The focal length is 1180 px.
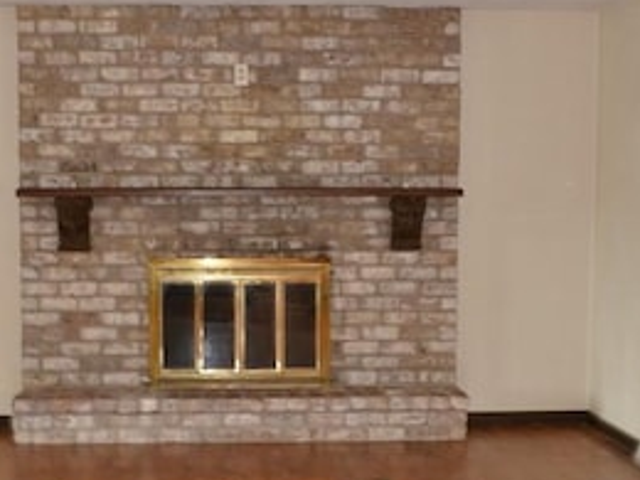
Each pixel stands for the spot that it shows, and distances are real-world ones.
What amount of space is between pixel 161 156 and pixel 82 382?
1297 mm

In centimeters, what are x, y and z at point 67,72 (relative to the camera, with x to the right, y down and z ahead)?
(-134, -89, 628)

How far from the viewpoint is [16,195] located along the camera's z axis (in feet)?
20.7

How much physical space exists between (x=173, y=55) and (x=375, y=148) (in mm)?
1199

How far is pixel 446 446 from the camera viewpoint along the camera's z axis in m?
6.05

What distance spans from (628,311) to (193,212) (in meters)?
2.33

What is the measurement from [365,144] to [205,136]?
0.87m

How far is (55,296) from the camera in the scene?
631 cm

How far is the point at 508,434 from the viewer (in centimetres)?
637

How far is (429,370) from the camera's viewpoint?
653 cm

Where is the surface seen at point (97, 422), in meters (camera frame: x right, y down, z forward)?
(-1.15, 0.94, 6.00)

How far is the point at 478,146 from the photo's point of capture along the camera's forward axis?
6.59 m

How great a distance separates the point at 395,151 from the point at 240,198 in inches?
35.0

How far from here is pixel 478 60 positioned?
6.56 meters

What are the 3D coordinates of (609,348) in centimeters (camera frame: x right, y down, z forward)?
(155, 58, 637)

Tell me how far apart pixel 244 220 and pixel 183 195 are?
0.37 metres

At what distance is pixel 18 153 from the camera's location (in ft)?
20.7

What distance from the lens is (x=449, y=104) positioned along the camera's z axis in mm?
6525
